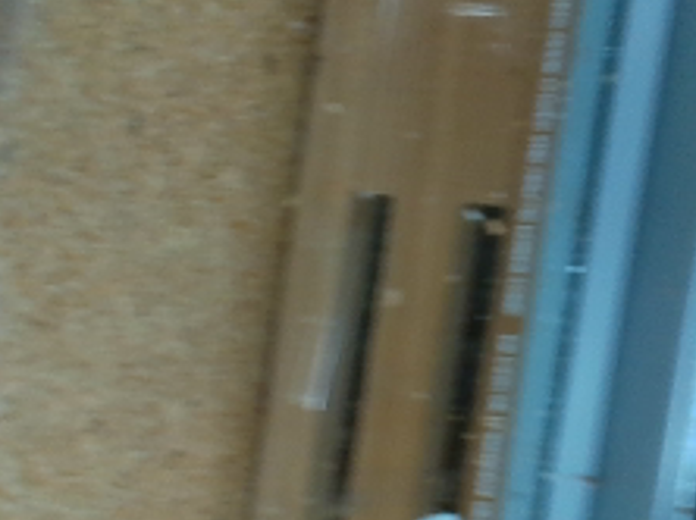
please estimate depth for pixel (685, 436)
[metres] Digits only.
0.160
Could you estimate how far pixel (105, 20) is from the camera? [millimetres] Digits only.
155
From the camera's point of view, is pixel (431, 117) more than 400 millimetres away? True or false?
False
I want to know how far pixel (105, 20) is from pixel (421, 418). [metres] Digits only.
0.090
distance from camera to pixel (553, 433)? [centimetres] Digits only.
16.0
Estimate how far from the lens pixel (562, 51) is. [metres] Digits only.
0.165
